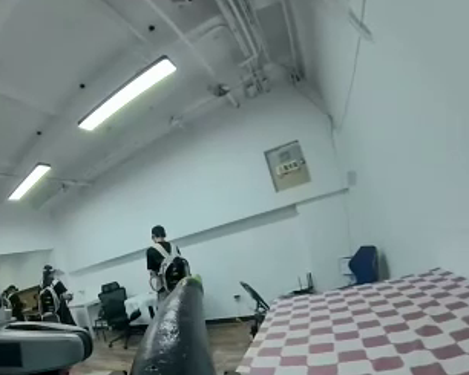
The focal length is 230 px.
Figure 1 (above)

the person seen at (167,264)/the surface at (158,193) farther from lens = The surface at (158,193)
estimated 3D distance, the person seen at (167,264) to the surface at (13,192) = 2.5 m
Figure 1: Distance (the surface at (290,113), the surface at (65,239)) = 4.4 m
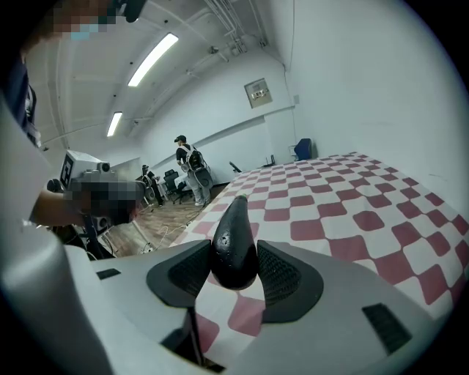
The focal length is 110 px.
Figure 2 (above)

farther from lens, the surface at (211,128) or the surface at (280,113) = The surface at (211,128)
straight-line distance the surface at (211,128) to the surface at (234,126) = 0.5 m
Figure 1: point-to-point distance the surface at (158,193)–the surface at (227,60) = 1.8 m
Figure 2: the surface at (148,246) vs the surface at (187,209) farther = The surface at (187,209)
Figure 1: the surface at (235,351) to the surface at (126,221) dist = 2.4 m
